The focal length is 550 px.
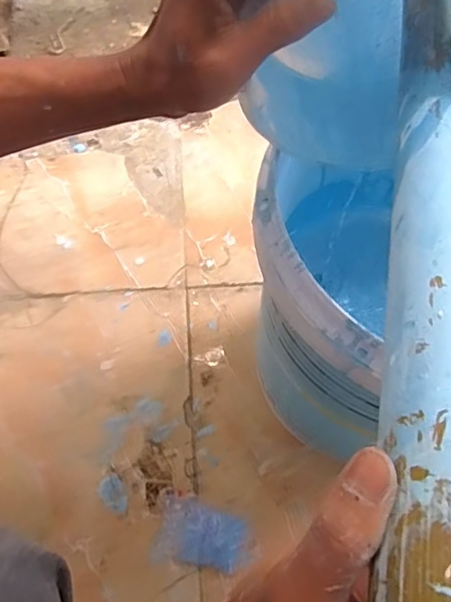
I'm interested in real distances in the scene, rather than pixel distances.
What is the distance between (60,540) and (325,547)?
20.65 inches

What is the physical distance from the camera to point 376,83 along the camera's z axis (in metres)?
0.438

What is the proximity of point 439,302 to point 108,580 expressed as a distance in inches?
21.13

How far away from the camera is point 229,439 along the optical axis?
0.669 meters

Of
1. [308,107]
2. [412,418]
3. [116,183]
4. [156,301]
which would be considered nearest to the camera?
[412,418]

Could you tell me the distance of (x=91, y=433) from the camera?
0.673 meters

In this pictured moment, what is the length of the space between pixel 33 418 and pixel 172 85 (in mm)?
504

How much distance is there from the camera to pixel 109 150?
859 millimetres

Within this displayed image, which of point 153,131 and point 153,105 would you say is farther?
point 153,131

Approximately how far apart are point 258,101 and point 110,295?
1.450 feet

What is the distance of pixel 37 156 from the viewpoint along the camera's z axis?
0.843 metres

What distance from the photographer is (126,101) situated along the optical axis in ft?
1.020

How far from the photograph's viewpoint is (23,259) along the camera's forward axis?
0.771 meters

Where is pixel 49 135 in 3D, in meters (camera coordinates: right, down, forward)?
(-0.107, -0.102, 0.333)

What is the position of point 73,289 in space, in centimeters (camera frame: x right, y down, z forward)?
(-20.5, -2.0, 75.5)

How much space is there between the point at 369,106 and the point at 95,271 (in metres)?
0.460

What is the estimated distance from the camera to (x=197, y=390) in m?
0.696

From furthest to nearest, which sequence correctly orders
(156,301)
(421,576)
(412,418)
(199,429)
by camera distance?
(156,301) → (199,429) → (412,418) → (421,576)

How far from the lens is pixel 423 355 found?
20.6cm

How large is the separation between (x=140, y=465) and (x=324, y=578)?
504 millimetres

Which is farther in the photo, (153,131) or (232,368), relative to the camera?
(153,131)

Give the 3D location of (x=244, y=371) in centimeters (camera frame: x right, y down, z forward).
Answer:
(2.5, 8.4, 70.0)

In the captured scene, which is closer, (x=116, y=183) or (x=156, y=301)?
(x=156, y=301)
